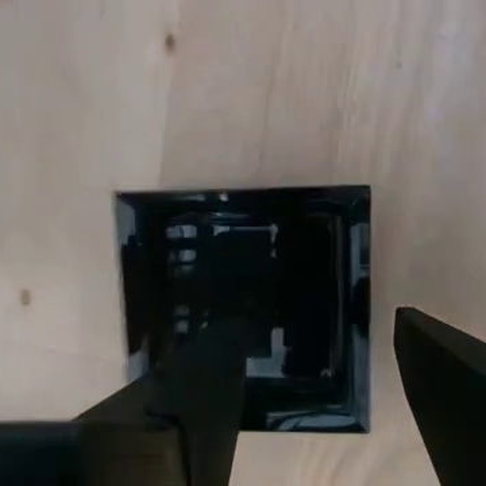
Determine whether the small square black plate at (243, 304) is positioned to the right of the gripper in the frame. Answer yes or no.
No.
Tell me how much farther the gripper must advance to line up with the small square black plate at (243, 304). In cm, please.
0.8
